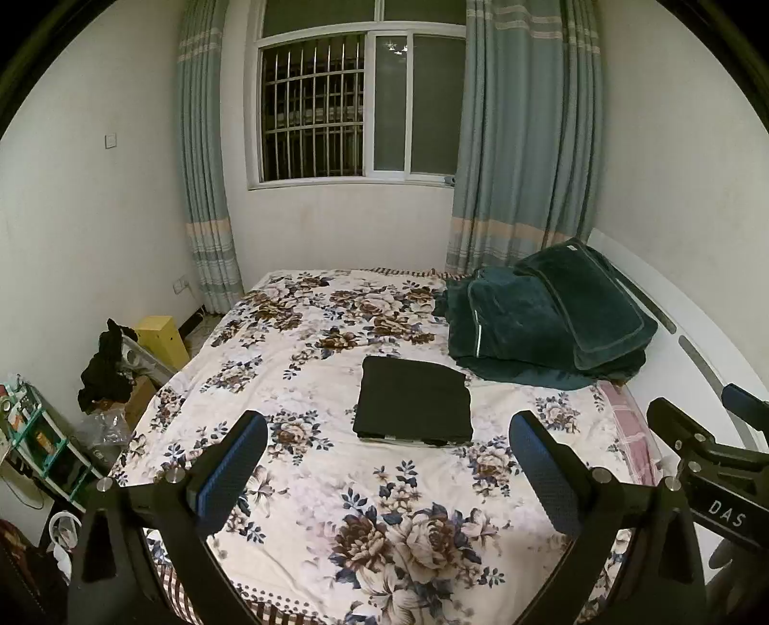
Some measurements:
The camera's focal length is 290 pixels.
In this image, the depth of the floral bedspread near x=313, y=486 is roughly 62.6 cm.
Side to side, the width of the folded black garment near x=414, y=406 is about 31.1 cm.
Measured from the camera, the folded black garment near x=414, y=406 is 76.0 cm away.
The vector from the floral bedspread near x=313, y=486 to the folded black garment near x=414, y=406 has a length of 34.1 cm.
